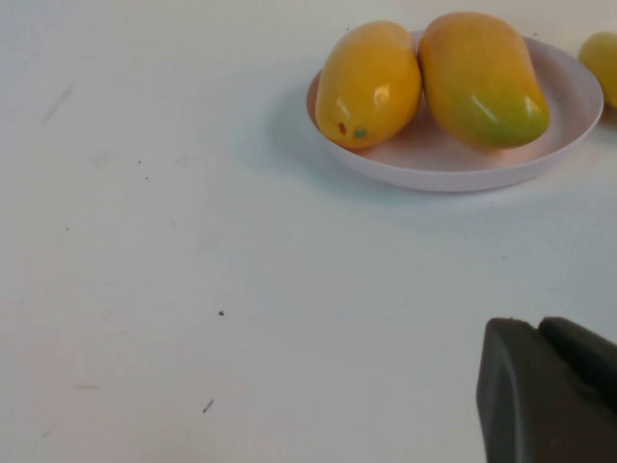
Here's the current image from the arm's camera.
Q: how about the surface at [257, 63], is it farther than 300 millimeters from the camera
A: yes
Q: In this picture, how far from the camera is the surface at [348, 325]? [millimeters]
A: about 271 millimeters
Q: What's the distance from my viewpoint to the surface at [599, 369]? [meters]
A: about 0.092 meters
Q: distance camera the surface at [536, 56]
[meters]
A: about 0.411 meters
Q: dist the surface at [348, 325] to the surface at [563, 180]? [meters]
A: about 0.160 meters
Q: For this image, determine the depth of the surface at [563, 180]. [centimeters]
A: about 33.5 centimeters
